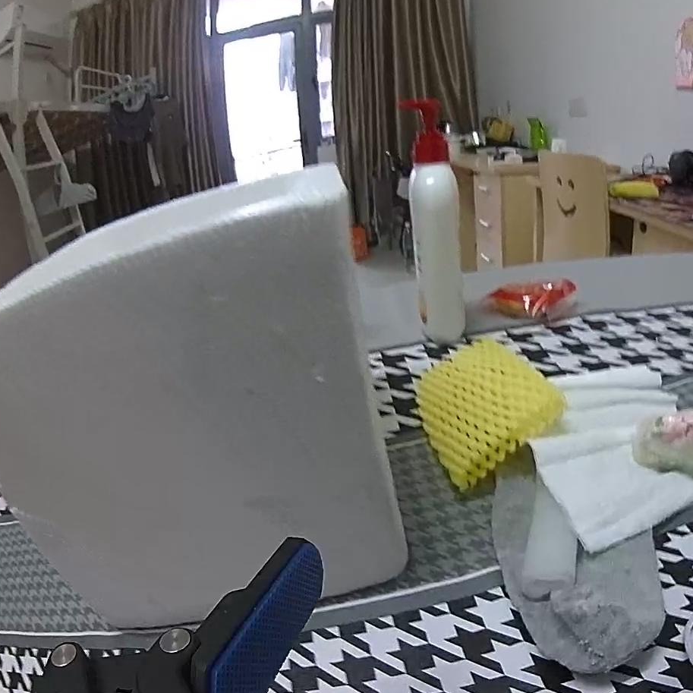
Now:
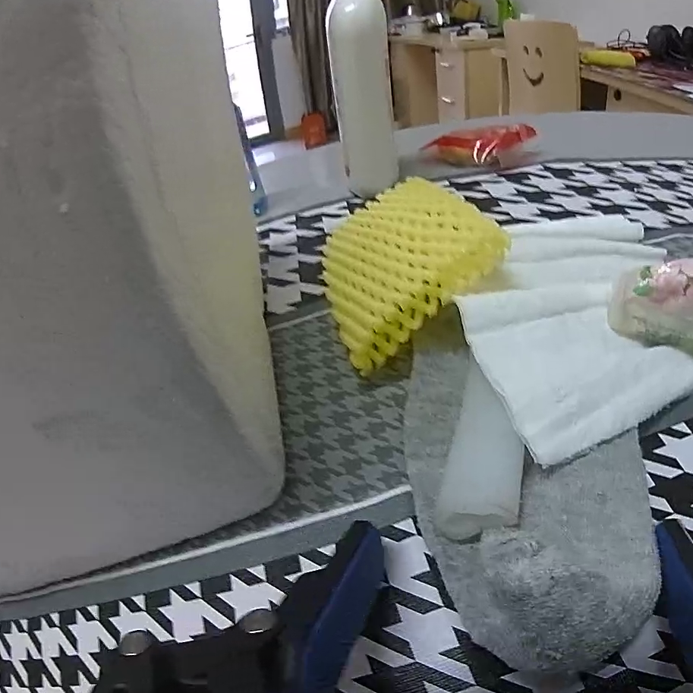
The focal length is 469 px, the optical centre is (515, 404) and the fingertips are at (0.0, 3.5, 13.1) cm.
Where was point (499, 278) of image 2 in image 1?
[557, 426]
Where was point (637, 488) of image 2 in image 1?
[651, 566]
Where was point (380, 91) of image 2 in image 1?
[454, 257]
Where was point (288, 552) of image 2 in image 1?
[411, 608]
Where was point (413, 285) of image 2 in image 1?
[498, 430]
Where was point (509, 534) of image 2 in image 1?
[571, 588]
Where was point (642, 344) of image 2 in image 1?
[657, 471]
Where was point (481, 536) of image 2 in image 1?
[550, 594]
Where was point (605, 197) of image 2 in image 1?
[632, 348]
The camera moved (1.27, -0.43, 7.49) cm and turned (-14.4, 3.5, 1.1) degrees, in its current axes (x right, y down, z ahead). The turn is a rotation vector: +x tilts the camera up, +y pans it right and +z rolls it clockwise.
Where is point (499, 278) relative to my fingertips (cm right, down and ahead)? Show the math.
Match in image 1: (557, 426)
Lens distortion: small
Corrected for the turn = (557, 426) rotated by (14.4, -3.5, -1.1) degrees = (528, 306)
Parallax in x = 528 - 499 = 29 px
Pixels from centre = 528 - 515 = 13 px
Depth = (focal length * move right - pixels from centre * move ahead) / parallax = (469 * 1.27 - 13 * 7.49) / 29 = (595.63 - 97.37) / 29 = 498.26 / 29 = 17.2 cm
Right of the camera ≈ -0.6 cm
Down from the camera ≈ -4.8 cm
Offset = (right, down, depth) - fingertips = (-0.6, -4.8, 17.2) - (0.0, 3.5, 13.1) = (-0.6, -8.3, 4.1) cm
Between the fingers? no
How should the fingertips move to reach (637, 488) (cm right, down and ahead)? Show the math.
Match in image 1: (651, 566)
Lens distortion: too large to triangulate
Depth by eye ≈ 12.6 cm
Right of the camera = (x - centre x) * depth / focal length = (637 - 515) * 12.6 / 469 = 3.3 cm
Down from the camera = (y - centre y) * depth / focal length = (488 - 404) * 12.6 / 469 = 2.3 cm
Offset = (right, down, depth) - fingertips = (3.3, 2.3, 12.6) - (0.0, 3.5, 13.1) = (3.3, -1.2, -0.5) cm
Between the fingers? maybe
